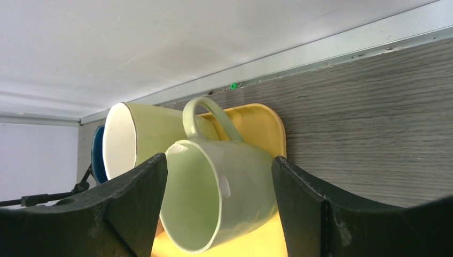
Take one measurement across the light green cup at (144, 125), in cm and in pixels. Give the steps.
True size ≈ 8.9 cm
Endpoints: (102, 147), (176, 110)
Apparent size = √((176 - 102)² + (147 - 110)²) = 83 px
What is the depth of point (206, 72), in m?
0.314
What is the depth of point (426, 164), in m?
0.149
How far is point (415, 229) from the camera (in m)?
0.043
